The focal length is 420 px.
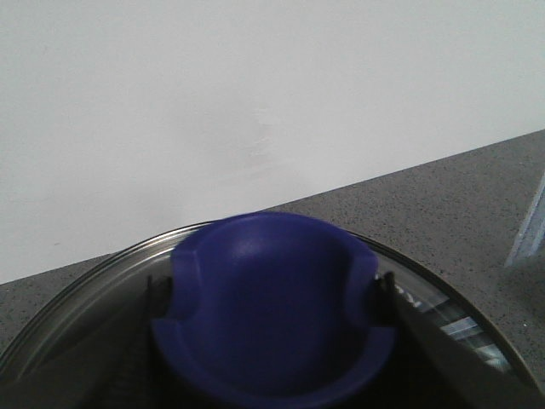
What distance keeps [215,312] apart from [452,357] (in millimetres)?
57

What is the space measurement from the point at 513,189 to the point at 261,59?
0.329 meters

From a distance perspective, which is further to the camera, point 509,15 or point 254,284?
point 509,15

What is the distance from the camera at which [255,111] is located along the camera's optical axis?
378 millimetres

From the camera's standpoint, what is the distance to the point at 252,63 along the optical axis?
0.355m

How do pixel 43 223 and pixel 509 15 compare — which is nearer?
pixel 43 223

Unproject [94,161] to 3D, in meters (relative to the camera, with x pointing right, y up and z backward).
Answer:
(-0.143, 0.021, -0.336)

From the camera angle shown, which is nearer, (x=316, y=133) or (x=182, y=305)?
(x=182, y=305)

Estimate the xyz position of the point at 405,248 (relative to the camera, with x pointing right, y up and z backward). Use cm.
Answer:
(12.6, -5.8, -40.1)

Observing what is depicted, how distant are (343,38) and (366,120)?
3.66 inches

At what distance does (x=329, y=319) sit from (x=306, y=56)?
30.7 cm

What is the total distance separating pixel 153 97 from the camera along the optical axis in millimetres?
331

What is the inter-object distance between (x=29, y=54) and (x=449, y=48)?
0.389 metres

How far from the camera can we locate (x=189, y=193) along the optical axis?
39.2 centimetres

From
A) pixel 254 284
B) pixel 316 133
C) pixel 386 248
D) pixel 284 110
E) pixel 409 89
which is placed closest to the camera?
pixel 254 284

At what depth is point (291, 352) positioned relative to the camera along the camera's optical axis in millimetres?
104

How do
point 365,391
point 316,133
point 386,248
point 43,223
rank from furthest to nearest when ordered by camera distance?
point 316,133
point 43,223
point 386,248
point 365,391

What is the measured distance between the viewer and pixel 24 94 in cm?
29.2

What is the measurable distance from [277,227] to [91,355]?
0.204 ft

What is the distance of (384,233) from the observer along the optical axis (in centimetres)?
41.6

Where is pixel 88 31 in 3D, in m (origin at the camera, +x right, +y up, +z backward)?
(-0.127, 0.107, -0.291)

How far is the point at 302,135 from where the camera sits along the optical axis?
41.5cm

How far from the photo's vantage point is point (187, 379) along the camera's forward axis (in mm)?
83
